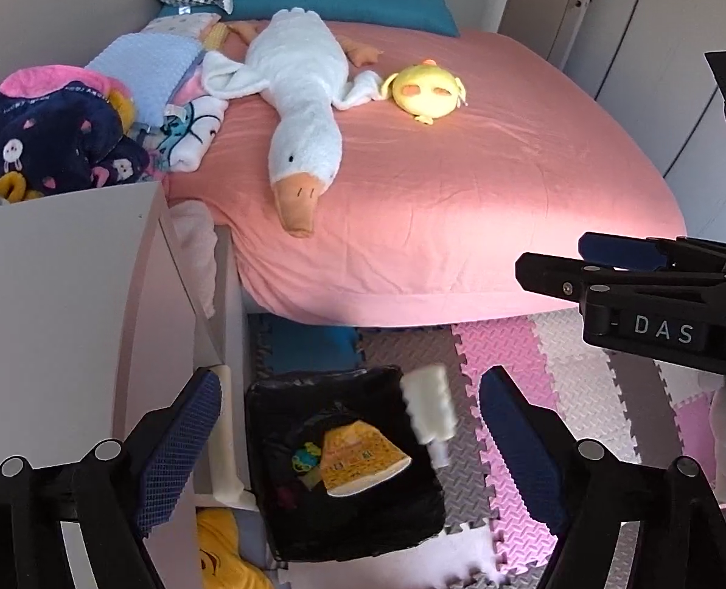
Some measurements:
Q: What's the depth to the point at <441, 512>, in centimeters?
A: I'd estimate 58.4 centimeters.
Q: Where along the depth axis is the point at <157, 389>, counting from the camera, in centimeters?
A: It's about 23.0 centimeters away.
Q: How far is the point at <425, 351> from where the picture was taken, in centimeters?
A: Its depth is about 103.0 centimeters.
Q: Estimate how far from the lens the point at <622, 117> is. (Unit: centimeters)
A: Depth: 165.6 centimeters.
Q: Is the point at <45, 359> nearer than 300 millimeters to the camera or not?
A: yes
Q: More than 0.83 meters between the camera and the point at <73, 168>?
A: no
